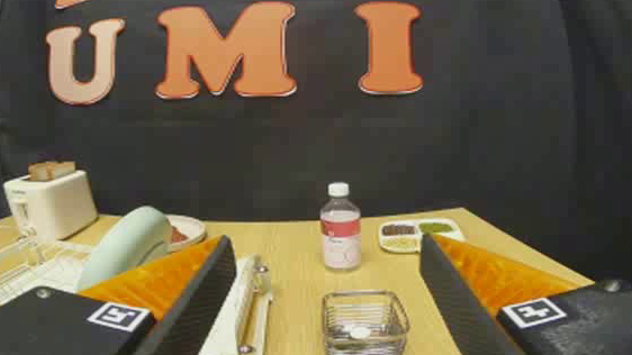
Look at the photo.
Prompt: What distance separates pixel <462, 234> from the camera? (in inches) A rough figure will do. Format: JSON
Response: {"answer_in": 27}

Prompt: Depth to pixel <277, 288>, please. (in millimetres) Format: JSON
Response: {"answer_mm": 529}

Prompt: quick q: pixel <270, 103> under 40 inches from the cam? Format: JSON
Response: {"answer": true}

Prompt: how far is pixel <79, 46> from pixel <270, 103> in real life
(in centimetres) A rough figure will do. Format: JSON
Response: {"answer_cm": 59}

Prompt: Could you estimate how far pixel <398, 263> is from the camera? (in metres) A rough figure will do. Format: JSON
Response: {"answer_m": 0.60}

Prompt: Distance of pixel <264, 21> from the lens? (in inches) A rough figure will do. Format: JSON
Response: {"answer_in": 31}

